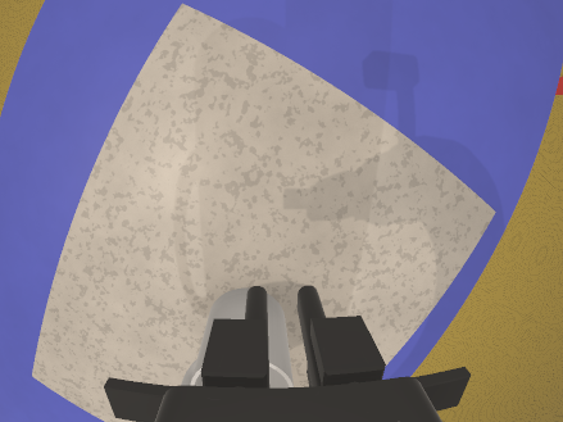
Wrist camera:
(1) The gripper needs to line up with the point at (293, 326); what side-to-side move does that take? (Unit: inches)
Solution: 0.9 right
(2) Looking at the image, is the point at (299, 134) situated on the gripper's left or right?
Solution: right
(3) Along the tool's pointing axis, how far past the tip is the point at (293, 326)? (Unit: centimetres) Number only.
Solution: 13.8
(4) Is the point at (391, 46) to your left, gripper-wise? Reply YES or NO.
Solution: NO
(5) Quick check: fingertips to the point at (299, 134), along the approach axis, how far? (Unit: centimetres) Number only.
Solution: 13.8
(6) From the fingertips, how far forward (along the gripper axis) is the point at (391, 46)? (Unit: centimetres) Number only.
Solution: 13.9
